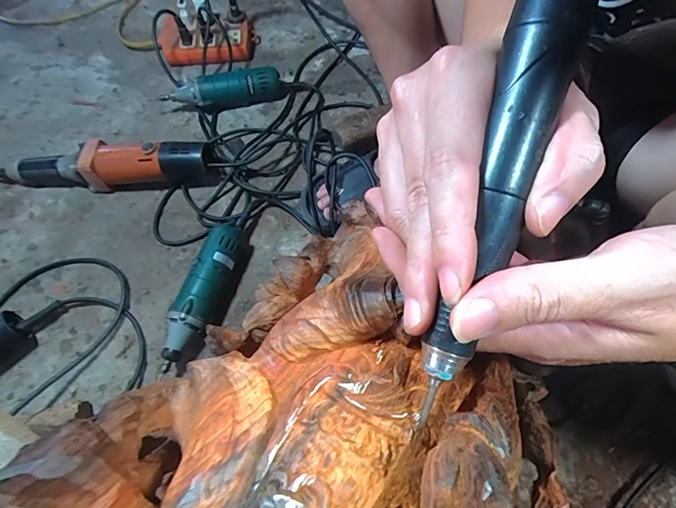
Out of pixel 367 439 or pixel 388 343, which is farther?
pixel 388 343

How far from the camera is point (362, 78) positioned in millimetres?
764

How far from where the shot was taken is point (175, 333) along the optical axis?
19.76 inches

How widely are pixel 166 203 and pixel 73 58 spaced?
0.457 metres

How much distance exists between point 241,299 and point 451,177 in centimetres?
47.5

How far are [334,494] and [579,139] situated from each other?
148mm

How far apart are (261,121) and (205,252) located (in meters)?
0.303

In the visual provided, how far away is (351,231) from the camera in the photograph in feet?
1.157

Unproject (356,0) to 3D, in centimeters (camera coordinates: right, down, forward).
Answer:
(1.9, -25.5, 39.8)

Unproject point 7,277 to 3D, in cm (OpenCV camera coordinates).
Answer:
(-50.4, 3.5, 60.1)

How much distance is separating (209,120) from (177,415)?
637mm

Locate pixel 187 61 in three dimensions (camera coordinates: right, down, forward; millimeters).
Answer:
(-304, -388, 796)

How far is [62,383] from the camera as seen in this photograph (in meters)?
0.523

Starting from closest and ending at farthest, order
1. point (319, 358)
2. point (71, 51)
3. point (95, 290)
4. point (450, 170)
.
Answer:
point (450, 170) < point (319, 358) < point (95, 290) < point (71, 51)

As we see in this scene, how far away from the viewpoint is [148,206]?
0.655 metres

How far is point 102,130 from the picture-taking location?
0.730 m

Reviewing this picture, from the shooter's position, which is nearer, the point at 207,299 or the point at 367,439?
the point at 367,439

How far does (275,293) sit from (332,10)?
0.813 m

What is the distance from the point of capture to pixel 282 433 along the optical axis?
0.502 feet

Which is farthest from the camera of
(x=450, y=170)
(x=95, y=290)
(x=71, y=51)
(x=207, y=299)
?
(x=71, y=51)

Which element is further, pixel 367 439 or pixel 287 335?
pixel 287 335

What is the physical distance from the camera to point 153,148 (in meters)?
0.610

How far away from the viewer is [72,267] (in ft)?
1.978
